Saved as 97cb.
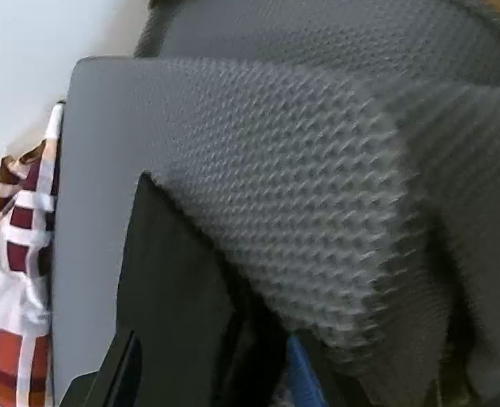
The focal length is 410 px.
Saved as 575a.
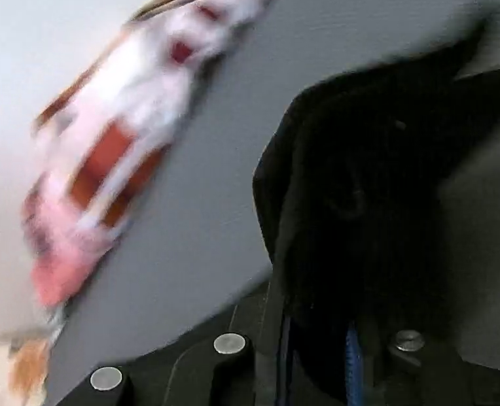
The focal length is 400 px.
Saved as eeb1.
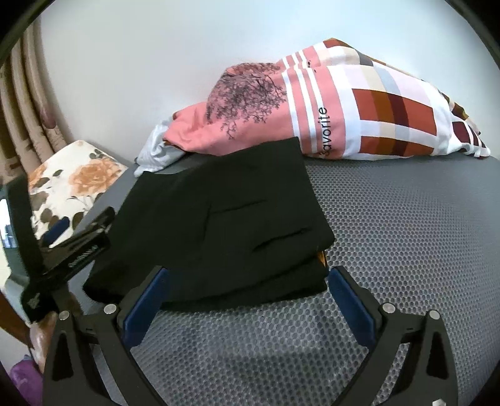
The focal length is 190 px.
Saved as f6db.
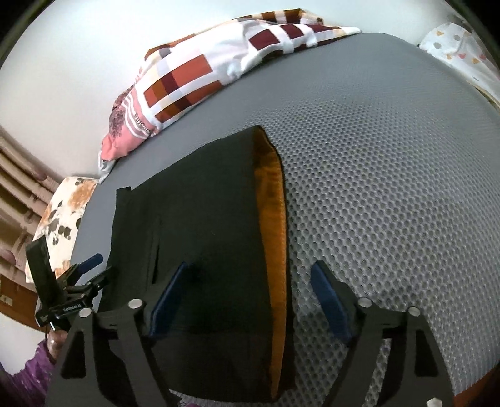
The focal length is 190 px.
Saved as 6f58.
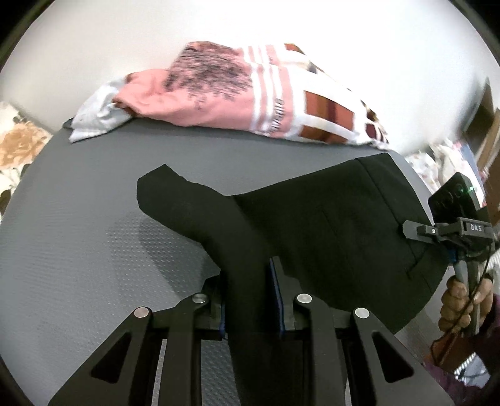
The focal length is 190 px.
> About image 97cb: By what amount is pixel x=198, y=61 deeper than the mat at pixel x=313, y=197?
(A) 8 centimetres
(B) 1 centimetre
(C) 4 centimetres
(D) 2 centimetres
A
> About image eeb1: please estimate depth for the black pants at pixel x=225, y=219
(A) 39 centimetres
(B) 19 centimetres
B
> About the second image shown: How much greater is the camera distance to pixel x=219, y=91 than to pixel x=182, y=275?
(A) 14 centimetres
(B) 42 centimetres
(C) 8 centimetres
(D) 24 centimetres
C
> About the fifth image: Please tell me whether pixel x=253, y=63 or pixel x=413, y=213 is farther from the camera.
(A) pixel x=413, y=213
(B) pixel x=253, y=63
B
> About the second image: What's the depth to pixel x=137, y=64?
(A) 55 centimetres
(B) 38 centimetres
A
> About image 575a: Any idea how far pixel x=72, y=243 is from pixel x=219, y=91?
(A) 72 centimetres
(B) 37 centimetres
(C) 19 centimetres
B
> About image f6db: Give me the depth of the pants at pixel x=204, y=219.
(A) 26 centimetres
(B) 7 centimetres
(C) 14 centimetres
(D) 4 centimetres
C
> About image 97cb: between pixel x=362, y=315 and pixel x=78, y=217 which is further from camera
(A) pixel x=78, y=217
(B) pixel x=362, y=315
A
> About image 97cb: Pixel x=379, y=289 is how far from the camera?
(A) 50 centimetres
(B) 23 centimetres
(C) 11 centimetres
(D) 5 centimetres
C
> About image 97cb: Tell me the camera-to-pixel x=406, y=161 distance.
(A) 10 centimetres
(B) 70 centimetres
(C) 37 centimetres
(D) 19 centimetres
A
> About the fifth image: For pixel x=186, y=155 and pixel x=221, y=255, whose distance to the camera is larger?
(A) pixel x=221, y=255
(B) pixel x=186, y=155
B
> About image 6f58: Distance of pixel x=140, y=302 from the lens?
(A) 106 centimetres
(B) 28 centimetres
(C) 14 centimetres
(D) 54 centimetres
C
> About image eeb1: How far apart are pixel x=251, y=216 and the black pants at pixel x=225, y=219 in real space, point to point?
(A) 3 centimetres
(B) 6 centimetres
A
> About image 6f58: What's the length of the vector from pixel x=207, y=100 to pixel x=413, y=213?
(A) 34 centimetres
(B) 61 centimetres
A
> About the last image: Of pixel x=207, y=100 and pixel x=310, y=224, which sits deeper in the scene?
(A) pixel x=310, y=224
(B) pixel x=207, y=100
B
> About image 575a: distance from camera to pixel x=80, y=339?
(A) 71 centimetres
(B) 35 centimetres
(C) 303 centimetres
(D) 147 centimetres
A
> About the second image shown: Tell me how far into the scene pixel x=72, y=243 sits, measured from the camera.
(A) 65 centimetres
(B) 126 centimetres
A
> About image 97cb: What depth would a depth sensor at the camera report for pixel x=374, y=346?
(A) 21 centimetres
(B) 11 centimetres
B
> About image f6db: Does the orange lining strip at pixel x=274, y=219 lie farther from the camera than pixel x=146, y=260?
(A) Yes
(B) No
B
